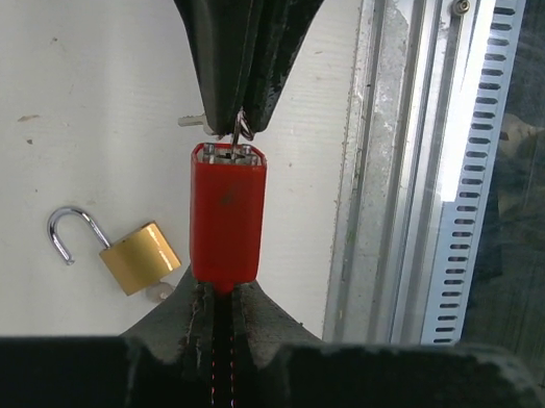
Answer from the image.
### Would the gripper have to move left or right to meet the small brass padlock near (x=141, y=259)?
Confirmed: left.

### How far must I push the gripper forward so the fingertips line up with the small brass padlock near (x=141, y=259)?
Still 87 millimetres.

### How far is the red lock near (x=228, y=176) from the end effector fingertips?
roughly 60 millimetres

